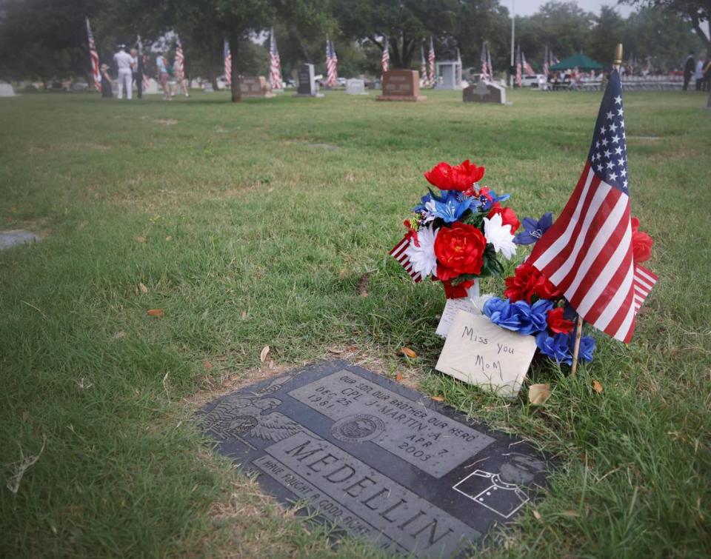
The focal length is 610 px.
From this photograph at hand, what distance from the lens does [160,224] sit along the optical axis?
189 inches

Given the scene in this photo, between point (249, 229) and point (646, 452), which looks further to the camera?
point (249, 229)

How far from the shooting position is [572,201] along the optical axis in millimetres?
2457

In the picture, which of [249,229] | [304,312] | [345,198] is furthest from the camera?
[345,198]

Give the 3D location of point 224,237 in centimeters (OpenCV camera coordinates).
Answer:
(-95, -31, 445)

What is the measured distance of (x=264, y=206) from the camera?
5355 millimetres

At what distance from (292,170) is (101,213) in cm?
253

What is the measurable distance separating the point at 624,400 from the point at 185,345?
6.26 ft

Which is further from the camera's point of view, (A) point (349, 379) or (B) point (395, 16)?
(B) point (395, 16)

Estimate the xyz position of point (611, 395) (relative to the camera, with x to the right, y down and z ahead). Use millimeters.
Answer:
(961, 437, 2299)

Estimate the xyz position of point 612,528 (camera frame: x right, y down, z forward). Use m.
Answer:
(0.69, 0.67, 1.65)

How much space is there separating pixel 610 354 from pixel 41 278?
313cm

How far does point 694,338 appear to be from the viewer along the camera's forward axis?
111 inches

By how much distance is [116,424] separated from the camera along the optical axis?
225 centimetres

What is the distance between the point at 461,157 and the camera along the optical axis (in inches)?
311

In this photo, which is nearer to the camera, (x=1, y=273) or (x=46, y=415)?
(x=46, y=415)

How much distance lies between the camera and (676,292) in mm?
3293

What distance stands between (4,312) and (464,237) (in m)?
2.36

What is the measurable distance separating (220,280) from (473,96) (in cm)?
2164

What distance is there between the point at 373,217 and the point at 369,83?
5760 centimetres

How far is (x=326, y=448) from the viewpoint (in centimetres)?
218

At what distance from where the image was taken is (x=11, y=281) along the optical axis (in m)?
3.58

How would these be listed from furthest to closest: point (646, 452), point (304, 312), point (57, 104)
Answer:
point (57, 104)
point (304, 312)
point (646, 452)
